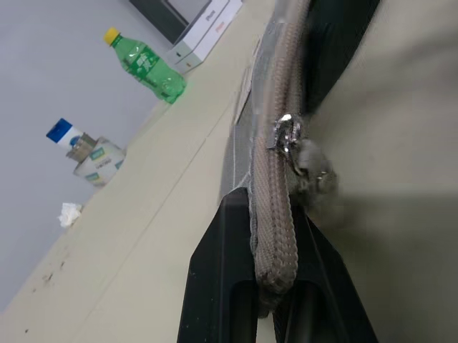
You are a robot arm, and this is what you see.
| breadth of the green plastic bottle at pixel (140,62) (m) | 0.055 |
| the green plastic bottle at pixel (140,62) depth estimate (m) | 0.486 |
